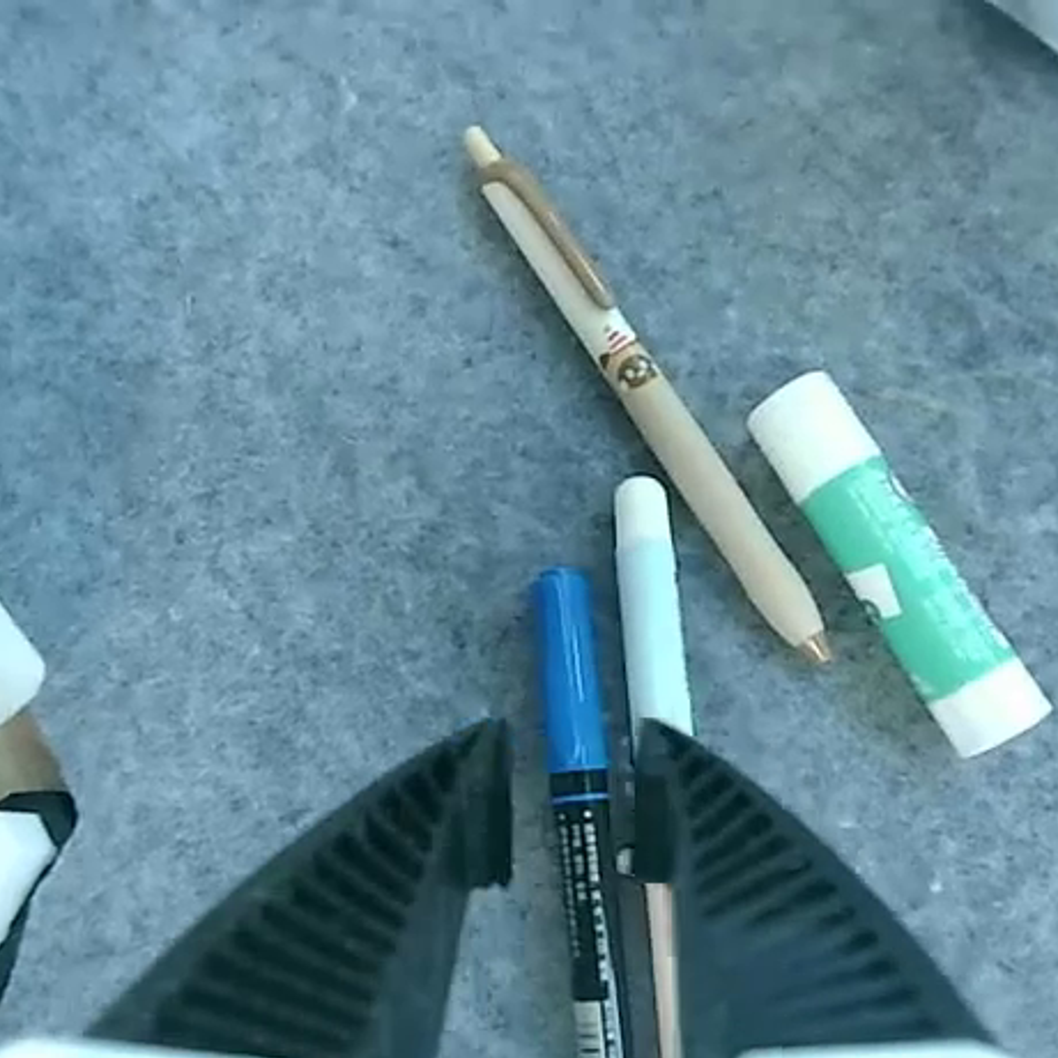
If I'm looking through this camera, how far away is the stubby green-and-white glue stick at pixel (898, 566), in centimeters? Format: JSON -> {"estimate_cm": 19.9}
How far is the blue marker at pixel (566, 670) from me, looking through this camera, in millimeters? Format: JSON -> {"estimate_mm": 202}
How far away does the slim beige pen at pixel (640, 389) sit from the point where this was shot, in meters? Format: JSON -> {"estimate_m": 0.217}
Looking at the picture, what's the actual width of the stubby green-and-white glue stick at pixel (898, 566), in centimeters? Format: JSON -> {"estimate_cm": 1.9}
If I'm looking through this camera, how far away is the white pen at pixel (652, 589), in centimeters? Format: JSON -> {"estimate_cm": 20.6}
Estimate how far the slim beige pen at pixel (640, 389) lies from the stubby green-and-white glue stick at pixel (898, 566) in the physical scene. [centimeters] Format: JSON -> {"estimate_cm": 6.4}
